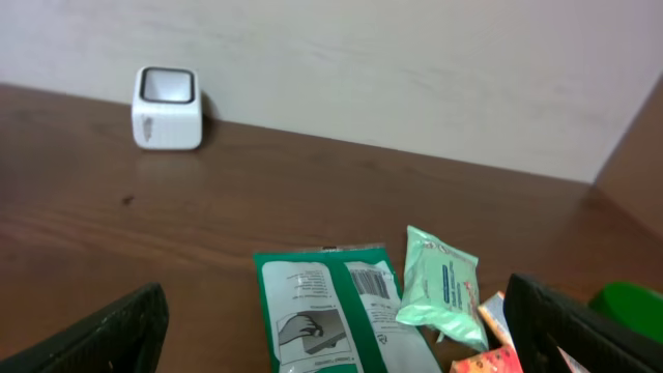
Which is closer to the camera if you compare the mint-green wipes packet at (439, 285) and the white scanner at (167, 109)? The mint-green wipes packet, it seems.
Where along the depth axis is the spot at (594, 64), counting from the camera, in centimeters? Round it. Roughly 55 centimeters from the viewpoint.
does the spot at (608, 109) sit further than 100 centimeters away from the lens no
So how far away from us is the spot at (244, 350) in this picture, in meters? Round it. The spot at (244, 350) sits about 0.25 meters away.
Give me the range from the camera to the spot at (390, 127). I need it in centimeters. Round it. The spot at (390, 127) sits about 61 centimeters away.
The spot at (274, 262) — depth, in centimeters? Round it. 31 centimeters from the camera.
